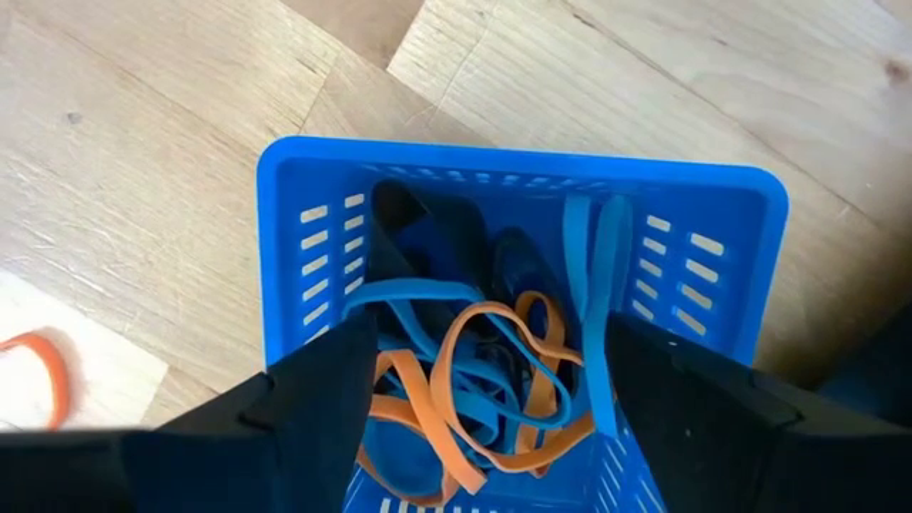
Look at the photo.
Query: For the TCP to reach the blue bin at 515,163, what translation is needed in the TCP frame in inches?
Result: Right: 0.1 inches, up: 1.5 inches, forward: 0.1 inches.
